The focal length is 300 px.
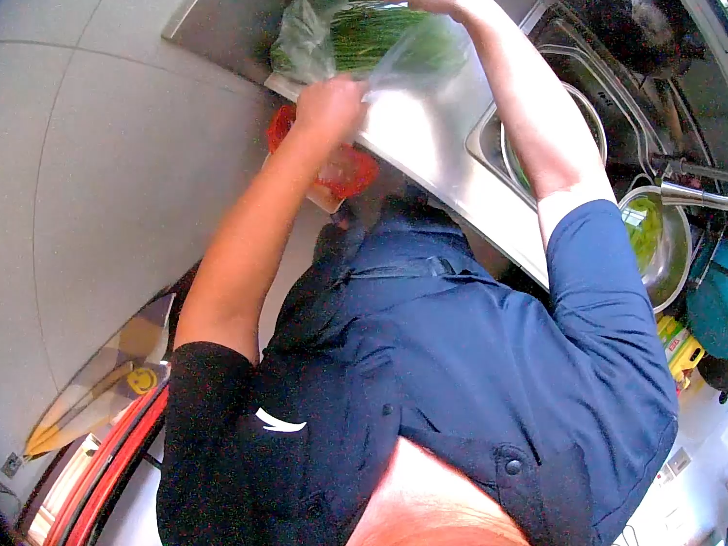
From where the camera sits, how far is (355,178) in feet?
2.147

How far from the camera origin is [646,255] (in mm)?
532

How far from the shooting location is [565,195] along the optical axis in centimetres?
23.5

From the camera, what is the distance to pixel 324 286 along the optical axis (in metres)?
0.320

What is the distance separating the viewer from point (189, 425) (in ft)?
0.742

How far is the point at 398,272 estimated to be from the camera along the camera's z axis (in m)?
0.312

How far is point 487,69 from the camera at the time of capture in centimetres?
23.6

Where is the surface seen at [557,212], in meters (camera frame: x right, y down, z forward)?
(0.192, -0.057, 0.246)

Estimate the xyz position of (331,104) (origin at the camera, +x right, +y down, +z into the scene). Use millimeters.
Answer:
(-41, -205, 322)

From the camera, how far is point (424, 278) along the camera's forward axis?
30.2cm

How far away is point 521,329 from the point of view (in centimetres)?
21.3

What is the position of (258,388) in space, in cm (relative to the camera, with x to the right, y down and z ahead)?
(-8.8, 9.7, 22.4)
